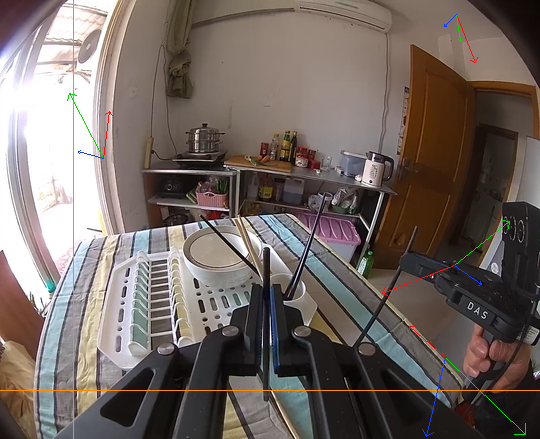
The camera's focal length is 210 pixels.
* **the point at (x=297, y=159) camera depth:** 1.51 metres
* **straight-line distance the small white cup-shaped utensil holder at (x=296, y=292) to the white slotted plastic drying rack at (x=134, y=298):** 0.30 metres
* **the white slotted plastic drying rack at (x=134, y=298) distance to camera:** 0.32 metres
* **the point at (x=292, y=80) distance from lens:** 1.33 metres
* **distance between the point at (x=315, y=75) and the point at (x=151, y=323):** 1.87 metres
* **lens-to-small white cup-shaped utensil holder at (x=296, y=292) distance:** 0.34 metres
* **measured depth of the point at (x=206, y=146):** 1.37 metres
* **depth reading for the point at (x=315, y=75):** 1.29 metres
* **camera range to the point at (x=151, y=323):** 0.30 metres
